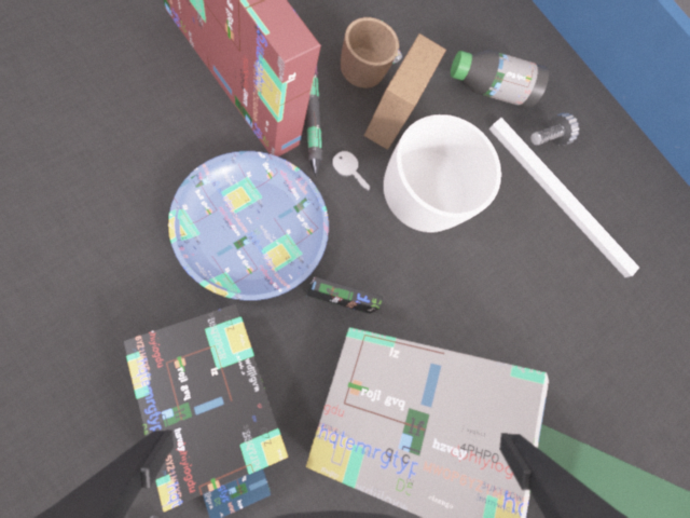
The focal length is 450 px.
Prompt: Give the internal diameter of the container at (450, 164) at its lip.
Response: approximately 0.105 metres

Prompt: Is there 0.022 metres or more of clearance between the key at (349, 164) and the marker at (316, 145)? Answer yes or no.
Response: no

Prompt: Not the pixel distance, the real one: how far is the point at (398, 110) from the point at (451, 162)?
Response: approximately 0.109 metres

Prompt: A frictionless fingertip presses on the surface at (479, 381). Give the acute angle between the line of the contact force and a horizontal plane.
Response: approximately 52°

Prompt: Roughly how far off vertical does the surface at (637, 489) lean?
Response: approximately 29°

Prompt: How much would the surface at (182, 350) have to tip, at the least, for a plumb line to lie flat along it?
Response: approximately 80°

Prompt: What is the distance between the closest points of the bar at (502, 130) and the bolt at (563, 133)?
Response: approximately 0.007 metres

